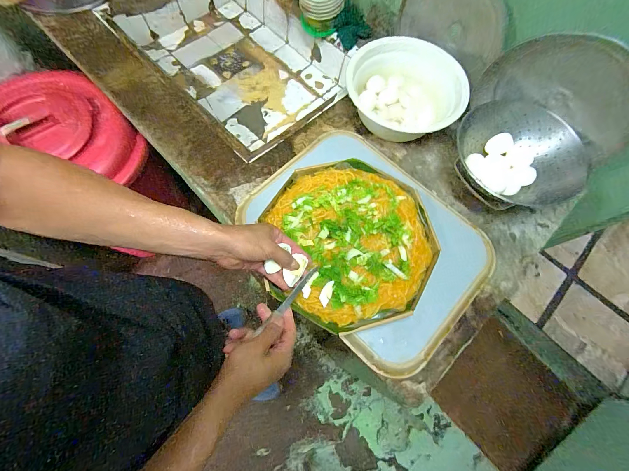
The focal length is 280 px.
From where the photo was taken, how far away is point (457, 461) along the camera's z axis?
1.113 metres

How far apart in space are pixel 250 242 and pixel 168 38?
0.860 m

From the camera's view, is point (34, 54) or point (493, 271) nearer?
point (493, 271)

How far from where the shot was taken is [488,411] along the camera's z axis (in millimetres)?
1185

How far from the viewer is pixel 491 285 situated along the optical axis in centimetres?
54.5

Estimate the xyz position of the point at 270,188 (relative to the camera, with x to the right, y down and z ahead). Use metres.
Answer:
(-0.090, -0.096, 0.578)

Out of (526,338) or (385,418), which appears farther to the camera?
(526,338)

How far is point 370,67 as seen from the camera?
25.54 inches

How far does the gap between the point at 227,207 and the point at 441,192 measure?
453 millimetres

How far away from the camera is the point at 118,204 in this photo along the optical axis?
0.316 meters

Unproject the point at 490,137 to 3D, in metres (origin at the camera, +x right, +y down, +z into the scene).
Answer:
(0.372, -0.208, 0.597)

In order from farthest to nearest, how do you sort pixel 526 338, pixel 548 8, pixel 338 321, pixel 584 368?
pixel 526 338 > pixel 584 368 > pixel 548 8 > pixel 338 321

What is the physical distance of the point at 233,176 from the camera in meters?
0.603

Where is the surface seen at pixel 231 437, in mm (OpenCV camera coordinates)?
(-315, 766, 1069)

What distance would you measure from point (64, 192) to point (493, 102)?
0.706 metres

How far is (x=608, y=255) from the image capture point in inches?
50.89

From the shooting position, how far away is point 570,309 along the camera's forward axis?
1.163 m

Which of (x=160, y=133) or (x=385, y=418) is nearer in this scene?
(x=160, y=133)

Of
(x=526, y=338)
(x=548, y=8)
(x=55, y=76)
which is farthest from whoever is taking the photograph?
(x=526, y=338)

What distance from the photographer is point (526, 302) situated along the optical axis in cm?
117.6

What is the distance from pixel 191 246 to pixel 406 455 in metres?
1.232

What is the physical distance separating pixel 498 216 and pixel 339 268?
1.194ft

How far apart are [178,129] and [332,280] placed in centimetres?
49.0
